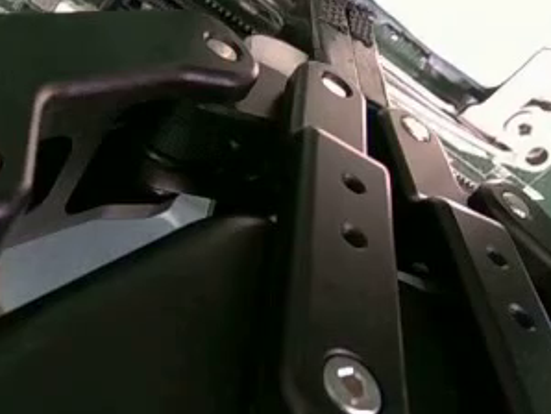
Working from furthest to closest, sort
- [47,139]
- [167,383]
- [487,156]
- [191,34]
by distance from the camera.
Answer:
[487,156], [191,34], [47,139], [167,383]

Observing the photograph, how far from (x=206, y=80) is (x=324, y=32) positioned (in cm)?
4.0

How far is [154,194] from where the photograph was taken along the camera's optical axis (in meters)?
0.120

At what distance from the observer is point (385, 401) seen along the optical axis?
7.1 centimetres

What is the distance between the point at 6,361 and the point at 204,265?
0.027 metres

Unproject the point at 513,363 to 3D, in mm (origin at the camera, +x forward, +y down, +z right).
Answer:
(84, 18, 27)

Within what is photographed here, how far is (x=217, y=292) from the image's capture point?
0.273ft

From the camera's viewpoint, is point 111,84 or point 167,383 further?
point 111,84

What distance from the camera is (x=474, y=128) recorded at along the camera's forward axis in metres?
0.172

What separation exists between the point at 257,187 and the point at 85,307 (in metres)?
0.048

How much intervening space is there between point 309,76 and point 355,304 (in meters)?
0.052

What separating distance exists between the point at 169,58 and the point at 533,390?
6.6 cm

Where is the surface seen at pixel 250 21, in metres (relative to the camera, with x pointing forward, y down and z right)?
(0.157, -0.040, -0.005)

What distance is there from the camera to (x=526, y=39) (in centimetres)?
15.2

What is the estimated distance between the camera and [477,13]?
0.148 m

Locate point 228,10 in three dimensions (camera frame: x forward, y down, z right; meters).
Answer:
(0.156, -0.042, -0.010)

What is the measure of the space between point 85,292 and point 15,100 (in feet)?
0.085

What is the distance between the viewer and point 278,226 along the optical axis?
0.307 feet

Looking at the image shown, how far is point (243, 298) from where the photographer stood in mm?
84

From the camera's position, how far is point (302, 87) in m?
0.119

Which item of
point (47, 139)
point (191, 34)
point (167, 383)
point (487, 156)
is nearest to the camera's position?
point (167, 383)

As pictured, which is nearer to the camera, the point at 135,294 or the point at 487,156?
the point at 135,294

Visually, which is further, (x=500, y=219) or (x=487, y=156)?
(x=487, y=156)
